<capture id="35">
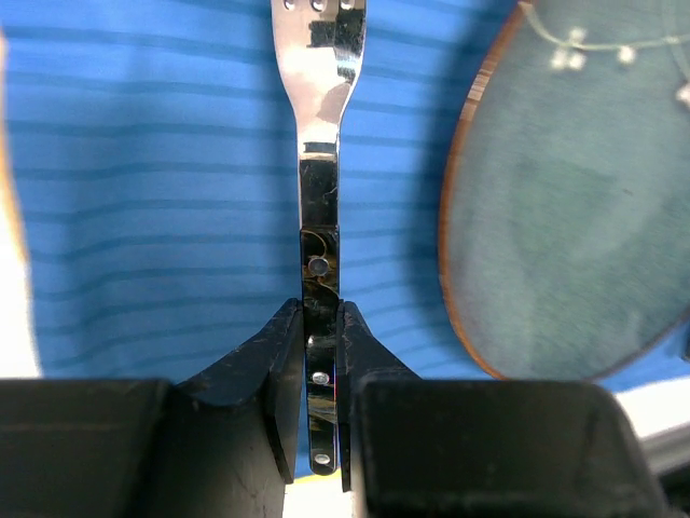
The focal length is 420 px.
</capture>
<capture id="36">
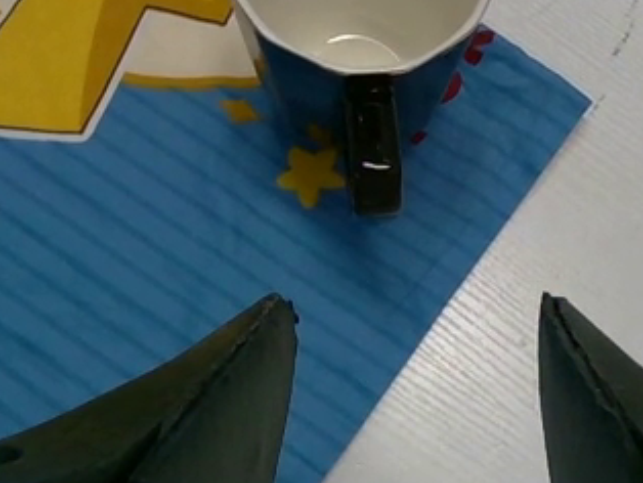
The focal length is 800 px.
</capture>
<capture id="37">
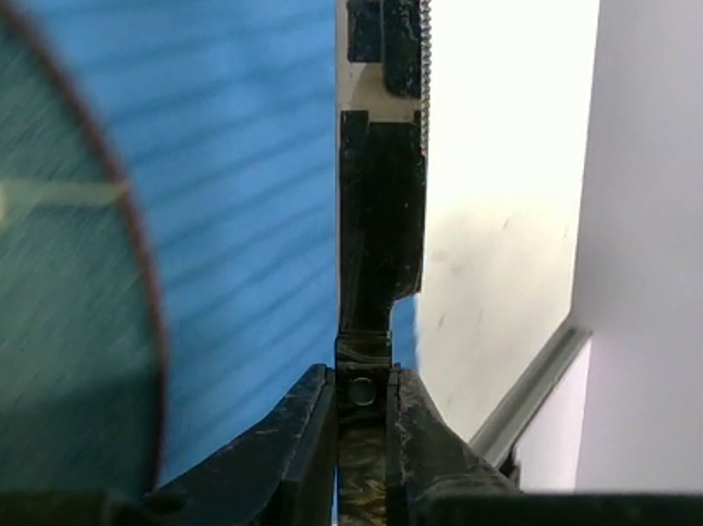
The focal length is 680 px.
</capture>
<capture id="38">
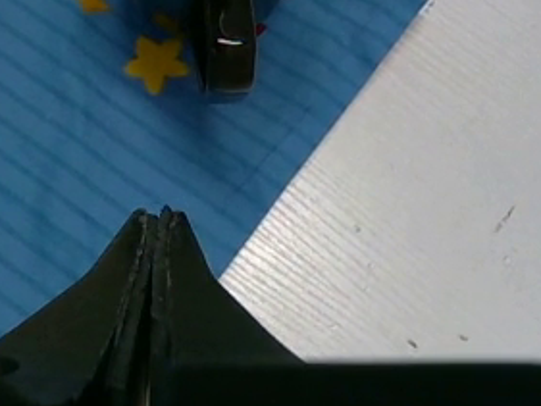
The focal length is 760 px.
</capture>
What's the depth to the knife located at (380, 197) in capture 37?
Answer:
12.6 cm
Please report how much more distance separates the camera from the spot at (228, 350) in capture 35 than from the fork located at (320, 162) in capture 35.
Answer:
4.1 cm
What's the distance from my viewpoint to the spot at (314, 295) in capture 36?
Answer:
32.9 cm
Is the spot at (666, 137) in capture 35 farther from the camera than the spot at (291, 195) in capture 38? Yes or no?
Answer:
no
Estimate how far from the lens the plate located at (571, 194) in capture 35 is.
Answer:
19.2 cm
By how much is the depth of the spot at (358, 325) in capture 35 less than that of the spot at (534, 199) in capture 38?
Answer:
22.9 cm
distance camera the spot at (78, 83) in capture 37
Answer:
15.2 cm
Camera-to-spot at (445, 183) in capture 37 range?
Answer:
31.4 cm
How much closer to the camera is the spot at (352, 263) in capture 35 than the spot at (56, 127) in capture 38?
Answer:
14.9 cm
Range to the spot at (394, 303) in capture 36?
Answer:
32.7 cm
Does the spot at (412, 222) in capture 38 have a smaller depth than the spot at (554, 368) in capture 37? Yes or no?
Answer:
yes
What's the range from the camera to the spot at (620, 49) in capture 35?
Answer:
16.9 cm
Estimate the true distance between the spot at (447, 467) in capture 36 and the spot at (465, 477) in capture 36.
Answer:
0.8 cm
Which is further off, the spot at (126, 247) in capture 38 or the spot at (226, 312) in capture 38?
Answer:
the spot at (126, 247) in capture 38
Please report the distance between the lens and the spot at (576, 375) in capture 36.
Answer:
10.3 cm
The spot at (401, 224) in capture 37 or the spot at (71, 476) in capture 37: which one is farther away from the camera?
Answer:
the spot at (71, 476) in capture 37
